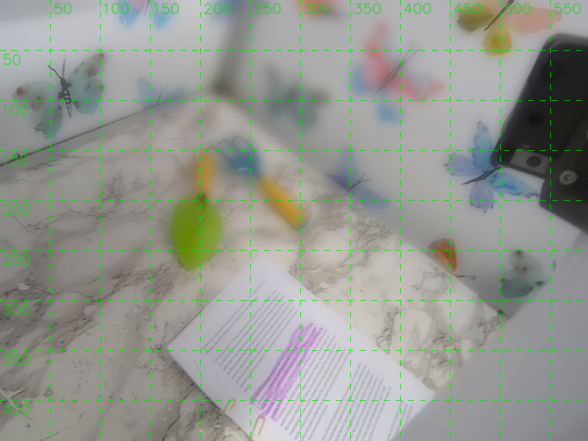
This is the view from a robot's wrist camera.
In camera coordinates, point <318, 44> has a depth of seven hundred fifty-eight millimetres.
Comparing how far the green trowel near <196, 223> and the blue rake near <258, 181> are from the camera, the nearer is the green trowel.
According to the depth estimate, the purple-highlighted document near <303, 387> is four hundred sixty-five millimetres from the camera.
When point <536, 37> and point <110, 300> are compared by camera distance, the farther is point <536, 37>.
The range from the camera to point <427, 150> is seven hundred forty-eight millimetres.
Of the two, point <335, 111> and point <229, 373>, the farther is point <335, 111>.
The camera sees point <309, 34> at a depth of seven hundred fifty-eight millimetres.
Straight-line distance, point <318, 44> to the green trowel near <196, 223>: four hundred twenty-one millimetres.
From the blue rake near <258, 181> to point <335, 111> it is two hundred forty millimetres.
